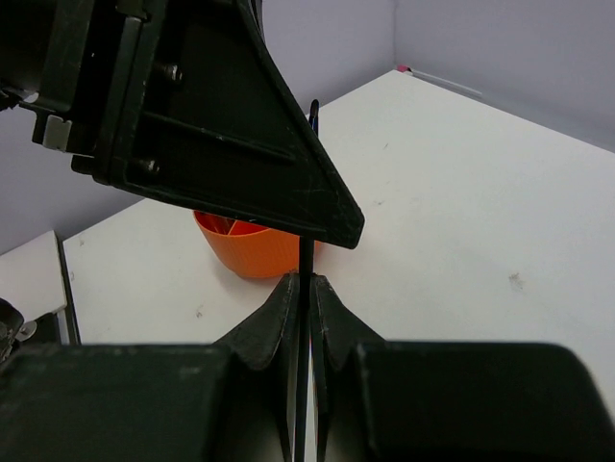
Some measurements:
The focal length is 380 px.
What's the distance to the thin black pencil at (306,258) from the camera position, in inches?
6.0 inches
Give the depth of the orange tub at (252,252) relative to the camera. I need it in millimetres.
406 millimetres
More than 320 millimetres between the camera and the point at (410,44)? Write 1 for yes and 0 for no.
1
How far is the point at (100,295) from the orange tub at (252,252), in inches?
9.6 inches
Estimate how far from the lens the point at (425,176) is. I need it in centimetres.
53.7 centimetres
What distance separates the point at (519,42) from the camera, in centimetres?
57.5 centimetres
